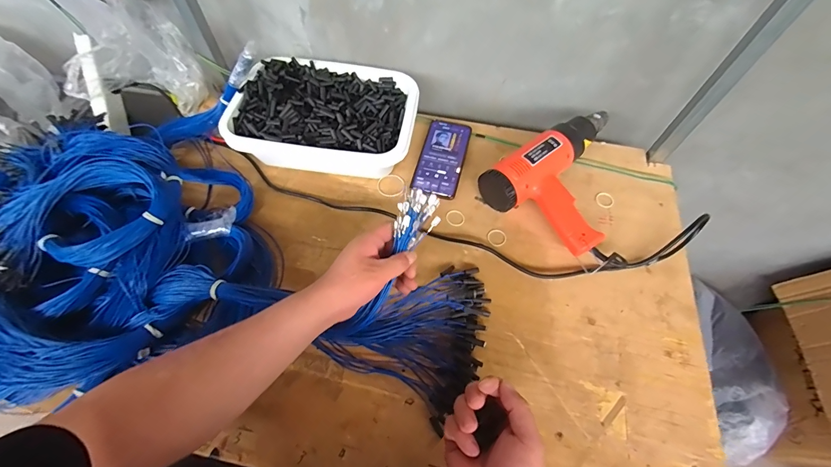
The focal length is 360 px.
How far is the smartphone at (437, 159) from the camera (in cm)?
62.7
